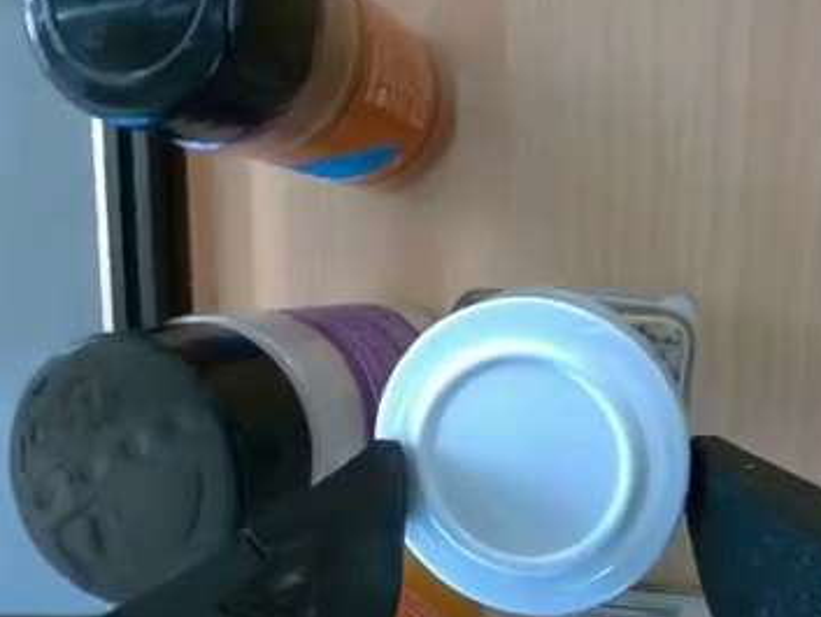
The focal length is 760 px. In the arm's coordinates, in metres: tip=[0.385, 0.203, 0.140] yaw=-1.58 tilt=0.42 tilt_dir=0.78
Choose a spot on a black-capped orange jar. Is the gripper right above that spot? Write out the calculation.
Black-capped orange jar: at (201, 43)
Spot straight below the gripper: (553, 470)
Error right in the image ≈ -0.052 m
Error up in the image ≈ 0.065 m
Image right, in the arm's axes = (cos(yaw), sin(yaw)) = (cos(-1.58), sin(-1.58)) = (-0.009, -1.000)
Image up, in the arm's axes = (-sin(yaw), cos(yaw)) = (1.000, -0.009)
Move = error right × image right + error up × image up = -0.052 × (-0.009, -1.000) + 0.065 × (1.000, -0.009) = (0.065, 0.051) m
New position = tip + move = (0.385, 0.203) + (0.065, 0.051) = (0.450, 0.254) m
Distance to move = √(0.065² + 0.051²) = 0.083 m
Lined up (within 0.02 m)? 0.083 ≥ 0.02, so no
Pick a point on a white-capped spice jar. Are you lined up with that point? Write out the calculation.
White-capped spice jar: at (536, 455)
Spot straight below the gripper: (553, 470)
Error right in the image ≈ 0.000 m
Error up in the image ≈ 0.005 m
Image right, in the arm's axes = (cos(yaw), sin(yaw)) = (cos(-1.58), sin(-1.58)) = (-0.009, -1.000)
Image up, in the arm's axes = (-sin(yaw), cos(yaw)) = (1.000, -0.009)
Move = error right × image right + error up × image up = 0.000 × (-0.009, -1.000) + 0.005 × (1.000, -0.009) = (0.005, 0.000) m
New position = tip + move = (0.385, 0.203) + (0.005, 0.000) = (0.390, 0.203) m
Distance to move = √(0.005² + 0.000²) = 0.005 m
Lined up (within 0.02 m)? 0.005 < 0.02, so yes
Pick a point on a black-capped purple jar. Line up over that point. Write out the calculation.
Black-capped purple jar: at (133, 469)
Spot straight below the gripper: (553, 470)
Error right in the image ≈ -0.061 m
Error up in the image ≈ 0.000 m
Image right, in the arm's axes = (cos(yaw), sin(yaw)) = (cos(-1.58), sin(-1.58)) = (-0.009, -1.000)
Image up, in the arm's axes = (-sin(yaw), cos(yaw)) = (1.000, -0.009)
Move = error right × image right + error up × image up = -0.061 × (-0.009, -1.000) + 0.000 × (1.000, -0.009) = (0.001, 0.061) m
New position = tip + move = (0.385, 0.203) + (0.001, 0.061) = (0.386, 0.264) m
Distance to move = √(0.001² + 0.061²) = 0.061 m
Lined up before moving (within 0.02 m)? 0.061 ≥ 0.02, so no
